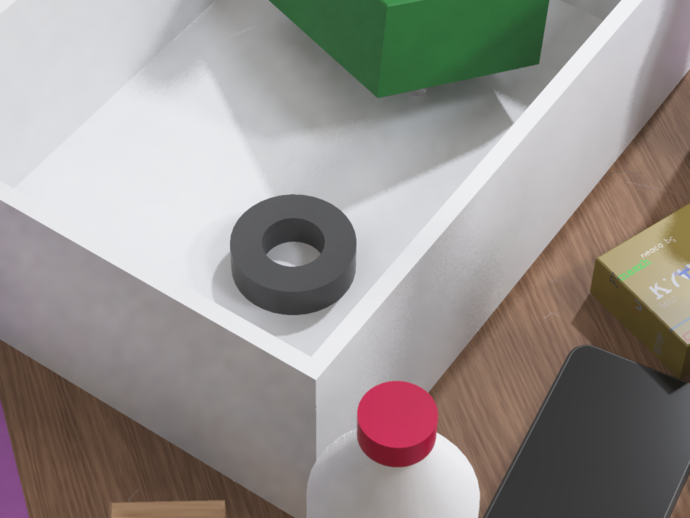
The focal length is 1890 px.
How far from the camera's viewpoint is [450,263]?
863mm

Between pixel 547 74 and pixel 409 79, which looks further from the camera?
pixel 547 74

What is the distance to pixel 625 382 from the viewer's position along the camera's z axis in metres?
0.921

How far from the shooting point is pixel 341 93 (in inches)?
41.34

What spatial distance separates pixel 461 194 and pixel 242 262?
14.8 cm

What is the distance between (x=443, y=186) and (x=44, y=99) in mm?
216

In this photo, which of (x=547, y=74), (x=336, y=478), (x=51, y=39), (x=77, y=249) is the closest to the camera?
(x=336, y=478)

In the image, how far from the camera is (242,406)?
83.8cm

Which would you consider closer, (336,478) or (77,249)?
(336,478)

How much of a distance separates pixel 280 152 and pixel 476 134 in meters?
0.108

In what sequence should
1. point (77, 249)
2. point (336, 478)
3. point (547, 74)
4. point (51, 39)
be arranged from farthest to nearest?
point (547, 74)
point (51, 39)
point (77, 249)
point (336, 478)

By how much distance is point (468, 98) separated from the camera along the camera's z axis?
1.048 m

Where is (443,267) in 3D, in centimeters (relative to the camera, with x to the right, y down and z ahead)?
(4.5, 0.4, 85.7)

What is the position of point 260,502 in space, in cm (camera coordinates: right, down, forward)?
(-4.0, 11.4, 88.5)

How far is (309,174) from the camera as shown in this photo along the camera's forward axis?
3.320 feet

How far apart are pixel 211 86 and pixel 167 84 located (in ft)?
0.082

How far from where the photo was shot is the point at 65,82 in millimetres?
998

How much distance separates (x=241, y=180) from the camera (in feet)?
3.308

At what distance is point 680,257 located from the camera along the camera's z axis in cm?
94.5

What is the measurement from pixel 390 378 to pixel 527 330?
0.368ft

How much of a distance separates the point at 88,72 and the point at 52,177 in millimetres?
60

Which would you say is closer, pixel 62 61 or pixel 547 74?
pixel 62 61

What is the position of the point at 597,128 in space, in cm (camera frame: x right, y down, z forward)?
(12.9, -6.7, 96.6)
